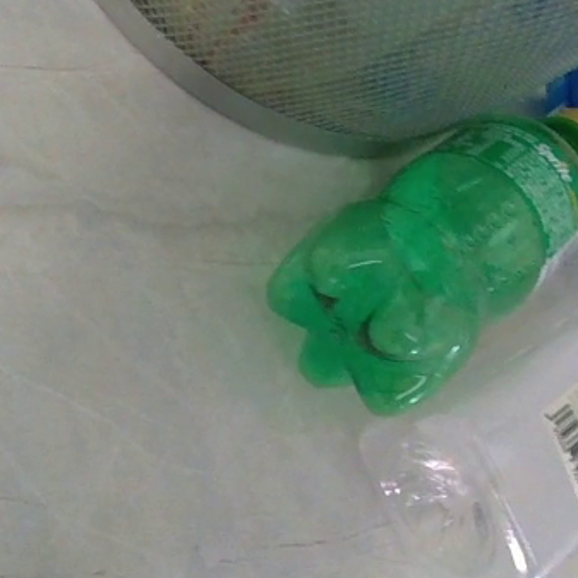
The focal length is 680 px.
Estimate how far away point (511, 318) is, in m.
0.276
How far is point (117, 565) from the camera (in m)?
0.178
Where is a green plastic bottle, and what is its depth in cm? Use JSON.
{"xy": [393, 283], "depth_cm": 18.5}
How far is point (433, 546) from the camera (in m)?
0.230
